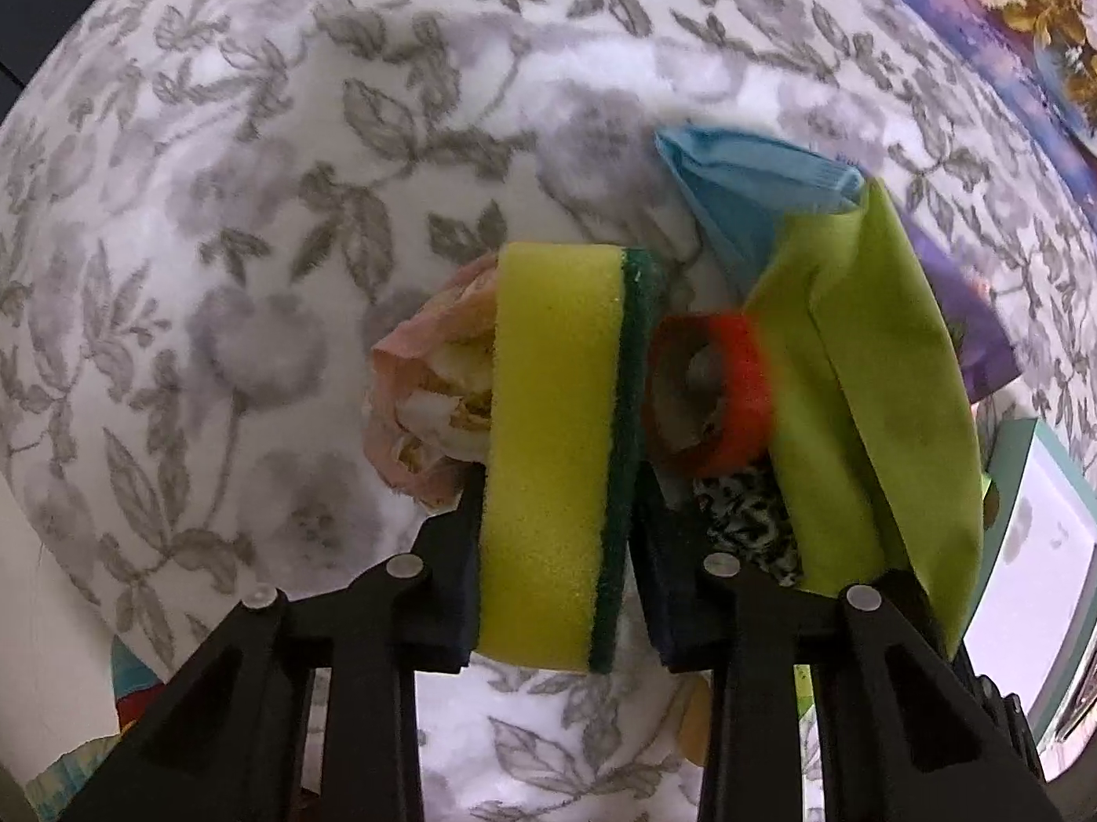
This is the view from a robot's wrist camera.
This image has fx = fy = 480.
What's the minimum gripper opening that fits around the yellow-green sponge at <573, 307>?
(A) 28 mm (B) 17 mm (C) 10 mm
A

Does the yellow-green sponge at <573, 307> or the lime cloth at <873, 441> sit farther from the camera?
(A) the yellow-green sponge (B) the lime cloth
B

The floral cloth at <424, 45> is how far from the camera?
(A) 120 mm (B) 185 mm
B

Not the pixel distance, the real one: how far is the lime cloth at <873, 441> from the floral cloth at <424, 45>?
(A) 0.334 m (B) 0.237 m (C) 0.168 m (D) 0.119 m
B

